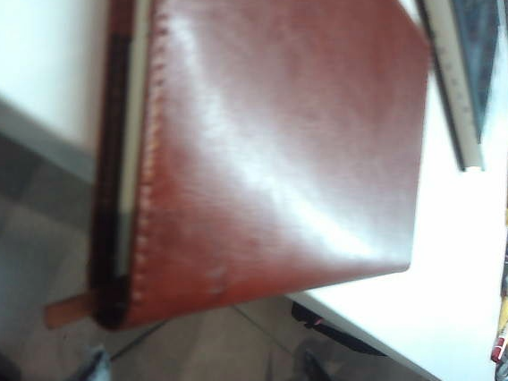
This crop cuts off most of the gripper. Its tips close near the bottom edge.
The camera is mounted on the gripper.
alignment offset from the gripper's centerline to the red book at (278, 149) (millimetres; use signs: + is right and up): +21, +30
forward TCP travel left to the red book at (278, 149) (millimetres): 61
